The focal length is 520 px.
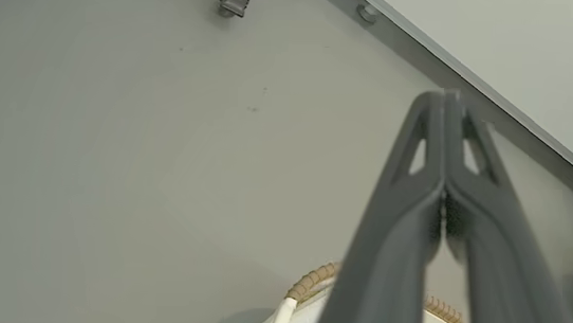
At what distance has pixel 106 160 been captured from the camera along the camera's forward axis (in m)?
0.595

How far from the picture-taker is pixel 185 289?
56.5cm

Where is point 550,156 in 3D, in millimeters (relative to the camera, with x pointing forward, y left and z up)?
(949, -526, 7)

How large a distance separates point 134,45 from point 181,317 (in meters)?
0.329

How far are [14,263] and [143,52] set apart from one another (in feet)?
0.914

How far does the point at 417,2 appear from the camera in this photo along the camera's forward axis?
78.2cm

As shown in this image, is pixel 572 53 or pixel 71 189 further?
pixel 572 53

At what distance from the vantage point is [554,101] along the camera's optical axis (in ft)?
2.641

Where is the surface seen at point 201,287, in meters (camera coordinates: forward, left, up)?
(0.573, 0.082, -0.127)

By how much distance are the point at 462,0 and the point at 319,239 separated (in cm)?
42.4

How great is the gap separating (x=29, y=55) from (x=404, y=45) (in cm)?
57.2

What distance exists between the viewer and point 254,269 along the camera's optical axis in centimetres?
60.6

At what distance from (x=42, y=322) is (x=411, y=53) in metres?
0.681

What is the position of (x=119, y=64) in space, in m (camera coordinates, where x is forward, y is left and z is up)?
(0.656, 0.188, 0.116)

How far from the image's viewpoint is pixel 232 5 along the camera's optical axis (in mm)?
720

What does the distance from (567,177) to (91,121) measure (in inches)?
32.82

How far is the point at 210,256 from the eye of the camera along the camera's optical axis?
1.938ft

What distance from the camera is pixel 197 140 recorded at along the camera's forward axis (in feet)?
2.132

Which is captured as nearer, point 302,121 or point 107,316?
point 107,316

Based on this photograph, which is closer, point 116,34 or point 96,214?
point 96,214

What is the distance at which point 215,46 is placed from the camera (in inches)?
28.75
